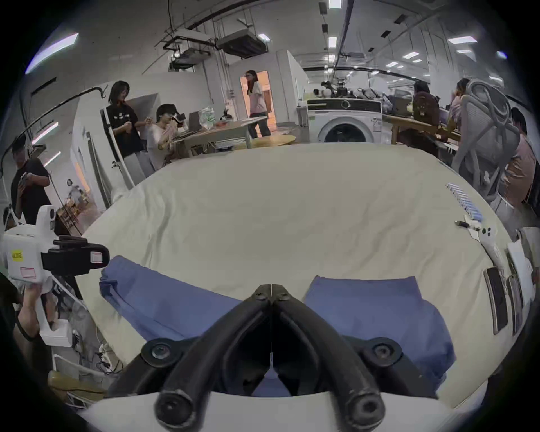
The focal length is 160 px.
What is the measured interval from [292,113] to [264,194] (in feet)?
19.258

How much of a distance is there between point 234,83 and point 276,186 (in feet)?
21.525

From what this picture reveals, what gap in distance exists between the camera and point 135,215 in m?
0.502

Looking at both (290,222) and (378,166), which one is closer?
(290,222)

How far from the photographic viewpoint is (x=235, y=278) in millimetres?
244

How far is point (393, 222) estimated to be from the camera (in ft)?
0.893

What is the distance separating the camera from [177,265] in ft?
0.922

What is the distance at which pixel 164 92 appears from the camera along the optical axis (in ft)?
10.329

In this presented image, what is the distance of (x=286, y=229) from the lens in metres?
0.318

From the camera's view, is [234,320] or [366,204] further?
[366,204]

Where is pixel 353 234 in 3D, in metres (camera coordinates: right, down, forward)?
(0.158, 0.034, 0.275)

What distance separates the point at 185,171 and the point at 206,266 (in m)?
0.773

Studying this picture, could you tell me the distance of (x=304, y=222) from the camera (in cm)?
32.4

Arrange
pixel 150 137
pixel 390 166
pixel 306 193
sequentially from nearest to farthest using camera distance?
pixel 306 193, pixel 390 166, pixel 150 137

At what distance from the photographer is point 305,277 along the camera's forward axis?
22.8 cm

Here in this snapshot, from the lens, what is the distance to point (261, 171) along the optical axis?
0.598 m

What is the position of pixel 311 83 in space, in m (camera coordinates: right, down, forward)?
(1.761, -5.631, 5.079)

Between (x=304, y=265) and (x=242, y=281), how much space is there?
102 millimetres

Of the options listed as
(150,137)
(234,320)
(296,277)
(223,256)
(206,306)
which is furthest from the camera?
(150,137)

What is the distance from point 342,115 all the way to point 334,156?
629 millimetres

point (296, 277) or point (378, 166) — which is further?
point (378, 166)

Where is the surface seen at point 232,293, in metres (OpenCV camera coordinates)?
(-0.057, 0.118, 0.223)

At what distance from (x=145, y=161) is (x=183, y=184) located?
1665 millimetres
